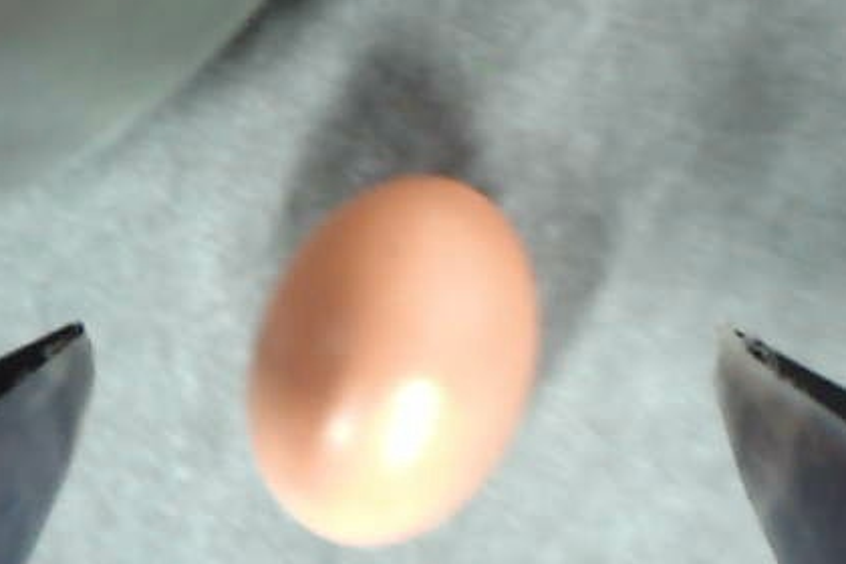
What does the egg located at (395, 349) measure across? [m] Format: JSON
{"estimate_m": 0.041}
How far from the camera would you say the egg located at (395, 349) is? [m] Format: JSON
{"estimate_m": 0.129}
